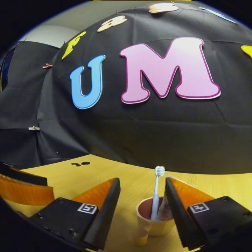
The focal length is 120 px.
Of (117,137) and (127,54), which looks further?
(117,137)

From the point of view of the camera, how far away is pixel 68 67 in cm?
62.3

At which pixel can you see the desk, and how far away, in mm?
(225, 190), 173 mm

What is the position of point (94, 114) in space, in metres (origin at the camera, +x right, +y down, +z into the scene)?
(-0.164, -0.066, 0.561)

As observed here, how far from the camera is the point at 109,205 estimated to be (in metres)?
0.080

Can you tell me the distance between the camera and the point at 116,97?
458 mm

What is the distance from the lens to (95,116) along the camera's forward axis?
0.562 m

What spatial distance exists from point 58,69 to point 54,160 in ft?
2.824

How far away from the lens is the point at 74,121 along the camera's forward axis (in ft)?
2.258

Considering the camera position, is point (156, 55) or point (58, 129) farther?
point (58, 129)

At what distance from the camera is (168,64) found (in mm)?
313

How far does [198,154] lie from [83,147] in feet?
2.337

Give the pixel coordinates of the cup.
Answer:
(152,219)

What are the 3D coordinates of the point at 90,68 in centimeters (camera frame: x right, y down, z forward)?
(-20.0, -34.8, 50.8)

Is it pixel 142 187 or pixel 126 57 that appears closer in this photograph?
pixel 142 187

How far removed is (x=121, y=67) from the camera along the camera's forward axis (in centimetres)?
41.2

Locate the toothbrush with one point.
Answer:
(156, 192)

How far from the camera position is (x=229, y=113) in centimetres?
23.4

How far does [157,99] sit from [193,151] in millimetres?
244

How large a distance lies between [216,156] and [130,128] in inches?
14.02
